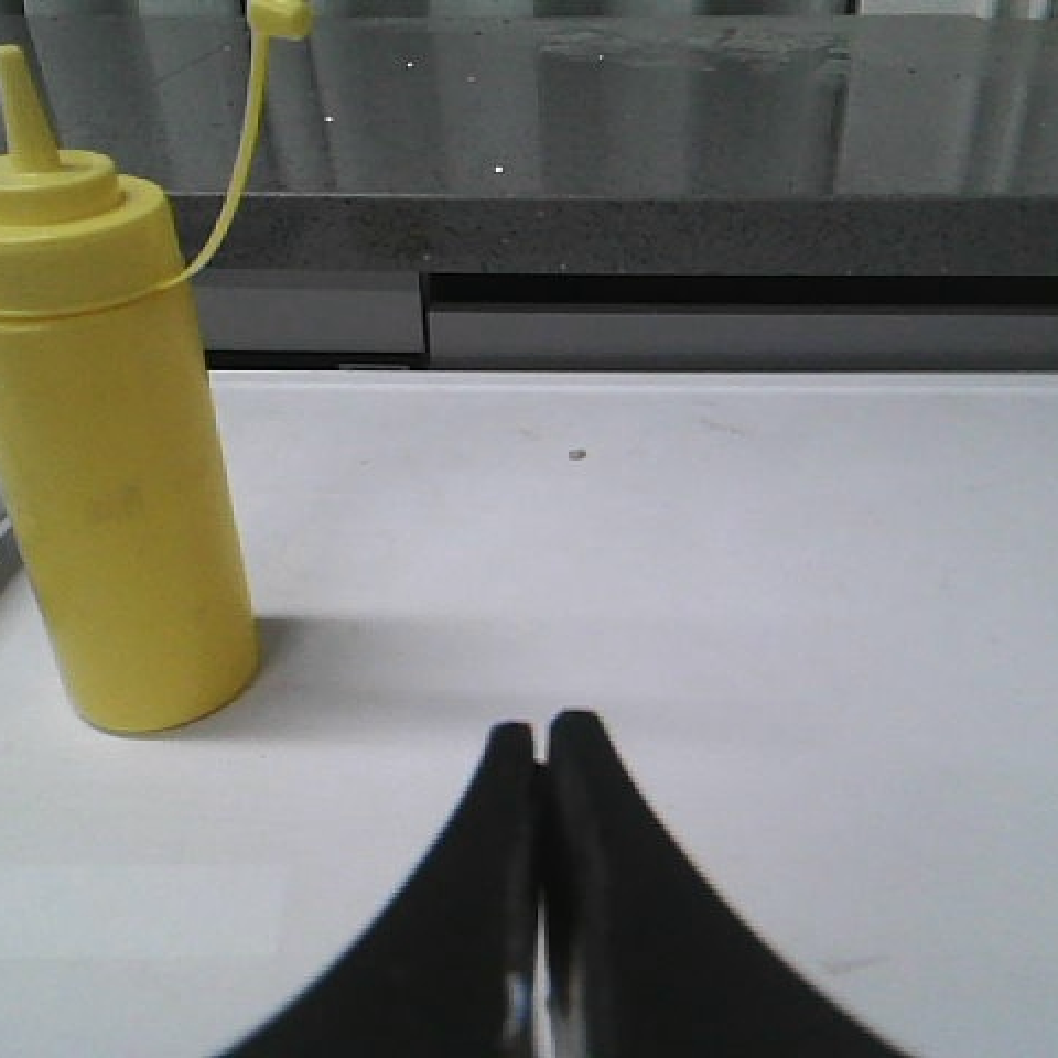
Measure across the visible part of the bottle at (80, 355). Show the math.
Real size ≈ 19.9 cm
Endpoints: (3, 47), (173, 727)
Size in the image = sqrt((173 - 3)^2 + (727 - 47)^2) = 701 px
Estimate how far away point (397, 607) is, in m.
0.407
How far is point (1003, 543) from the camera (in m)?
0.439
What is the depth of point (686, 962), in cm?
7.0
